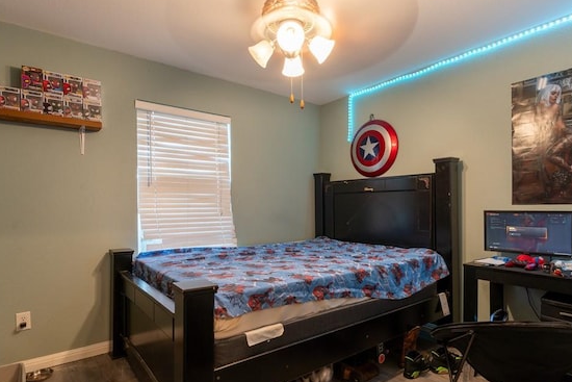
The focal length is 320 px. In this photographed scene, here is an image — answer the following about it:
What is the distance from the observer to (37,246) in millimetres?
2292

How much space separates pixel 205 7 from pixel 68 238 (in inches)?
75.4

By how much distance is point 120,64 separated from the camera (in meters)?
2.69

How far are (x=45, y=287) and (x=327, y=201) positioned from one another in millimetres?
2736

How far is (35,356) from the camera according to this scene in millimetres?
2238

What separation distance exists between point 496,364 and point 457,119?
2.05 meters

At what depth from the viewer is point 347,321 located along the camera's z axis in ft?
6.34

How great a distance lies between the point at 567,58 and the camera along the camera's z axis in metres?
2.25

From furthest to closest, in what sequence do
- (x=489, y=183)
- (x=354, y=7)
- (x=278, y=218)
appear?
1. (x=278, y=218)
2. (x=489, y=183)
3. (x=354, y=7)

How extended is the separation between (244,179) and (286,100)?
1114mm

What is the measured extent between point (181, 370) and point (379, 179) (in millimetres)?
2522

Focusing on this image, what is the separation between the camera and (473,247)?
2.70m

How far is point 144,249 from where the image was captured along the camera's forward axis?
275cm

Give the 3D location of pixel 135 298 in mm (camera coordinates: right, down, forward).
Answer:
(-972, 695, 2061)

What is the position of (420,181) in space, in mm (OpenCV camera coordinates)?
(1223, -82, 2909)

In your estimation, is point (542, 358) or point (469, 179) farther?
point (469, 179)

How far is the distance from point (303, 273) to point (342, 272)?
25 centimetres

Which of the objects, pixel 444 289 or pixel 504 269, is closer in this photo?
pixel 504 269

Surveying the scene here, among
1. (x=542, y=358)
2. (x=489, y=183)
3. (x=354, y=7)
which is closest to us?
(x=542, y=358)

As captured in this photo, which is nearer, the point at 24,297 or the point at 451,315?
the point at 24,297

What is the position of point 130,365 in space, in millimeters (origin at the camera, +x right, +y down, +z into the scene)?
(-1107, 1246, 2251)

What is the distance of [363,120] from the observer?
11.9 ft

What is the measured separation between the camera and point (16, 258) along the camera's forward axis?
2216 mm
